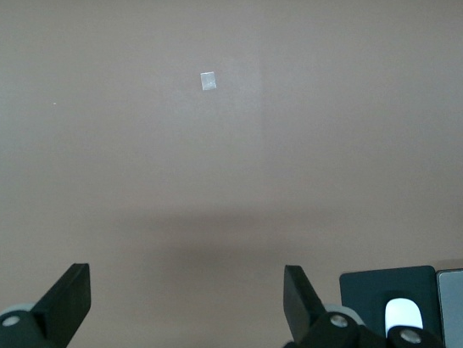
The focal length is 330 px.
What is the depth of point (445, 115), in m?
0.551
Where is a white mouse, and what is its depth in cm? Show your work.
Pixel: (403, 311)
Endpoints: (385, 317), (419, 311)
Apparent span = √((419 − 385)² + (317 − 311)²) = 35 px
True span ≈ 5.6 cm
Depth = focal length × true span / apparent span = 330 × 5.6 / 35 = 52.8 cm
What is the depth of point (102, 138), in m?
0.587
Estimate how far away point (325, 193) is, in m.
0.567
